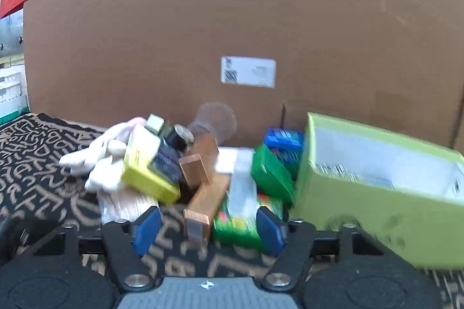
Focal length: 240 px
Measured across, the long copper-brown box seen at (200,214) comes to 0.028 m.
Between the light-green box seen at (393,192) and the green packet, the more distant from the lens is the green packet.
Between the white label seen at (238,70) and the long copper-brown box seen at (200,214), the one lying at greater depth is the white label.
